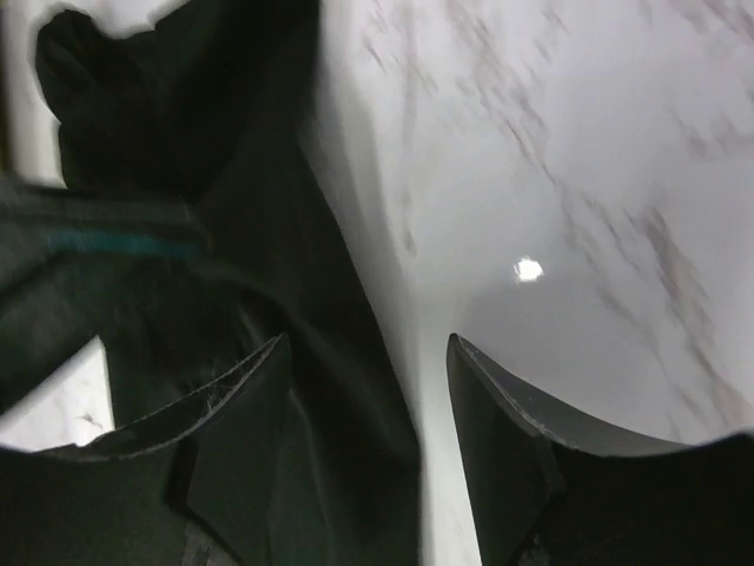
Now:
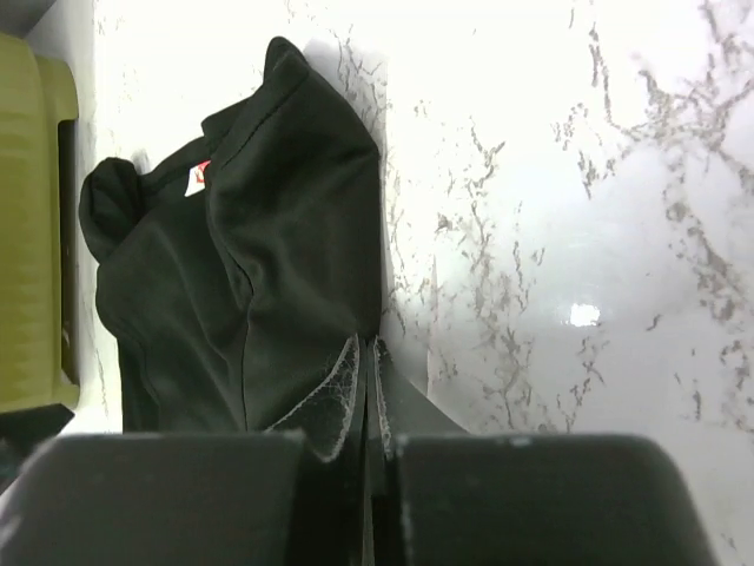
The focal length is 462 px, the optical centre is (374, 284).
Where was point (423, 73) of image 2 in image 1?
out of view
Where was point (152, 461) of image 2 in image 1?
on the gripper
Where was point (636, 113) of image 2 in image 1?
out of view
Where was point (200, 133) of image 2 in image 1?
out of view
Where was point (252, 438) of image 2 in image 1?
on the gripper
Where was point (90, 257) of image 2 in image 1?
[32, 156]
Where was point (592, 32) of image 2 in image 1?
out of view
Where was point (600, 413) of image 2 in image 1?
[563, 55]
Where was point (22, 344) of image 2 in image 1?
out of view
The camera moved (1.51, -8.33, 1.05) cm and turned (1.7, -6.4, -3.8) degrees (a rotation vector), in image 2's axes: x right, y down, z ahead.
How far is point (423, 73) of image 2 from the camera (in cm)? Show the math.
In image 1: out of view, so can't triangulate
Estimated depth ~ 13.4 cm
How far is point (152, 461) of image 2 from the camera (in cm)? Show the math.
In image 1: it moves with the camera, so can't triangulate
Estimated depth ~ 3.3 cm
